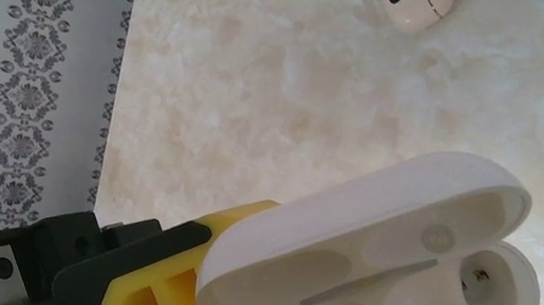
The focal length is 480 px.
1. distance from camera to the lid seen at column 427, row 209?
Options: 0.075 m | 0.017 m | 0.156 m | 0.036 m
0.075 m
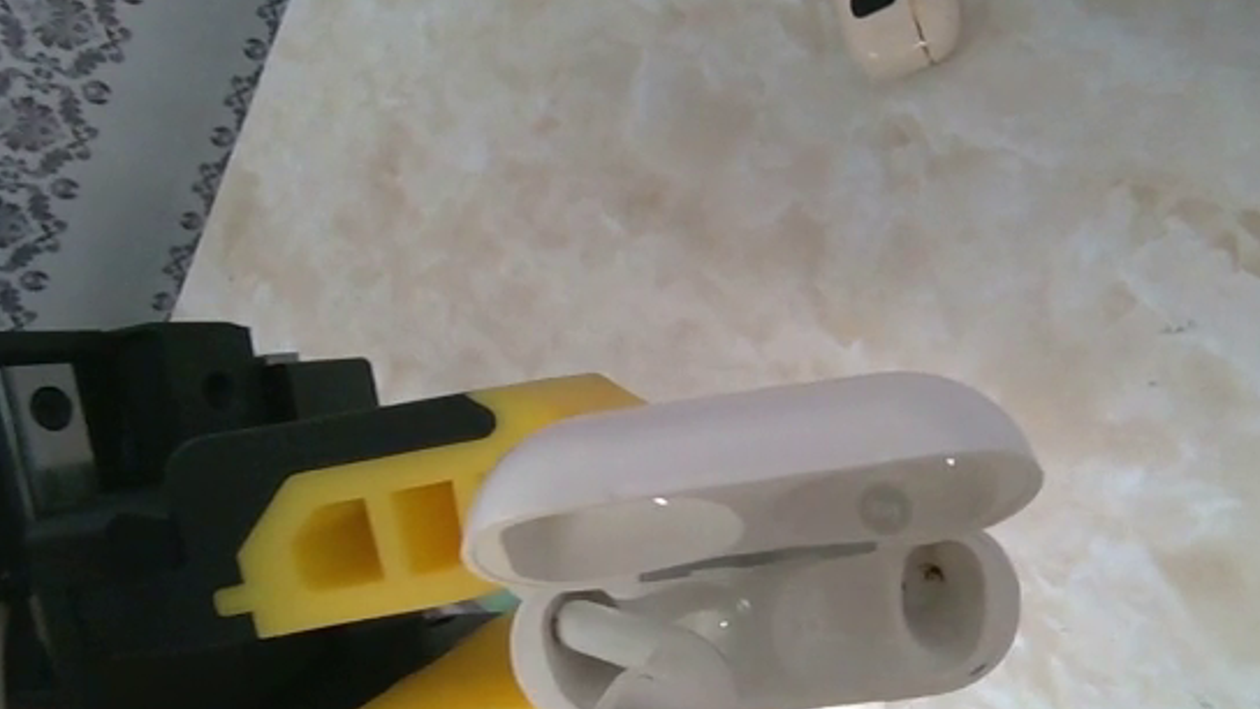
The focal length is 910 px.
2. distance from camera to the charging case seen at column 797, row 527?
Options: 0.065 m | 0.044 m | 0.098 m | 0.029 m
0.098 m
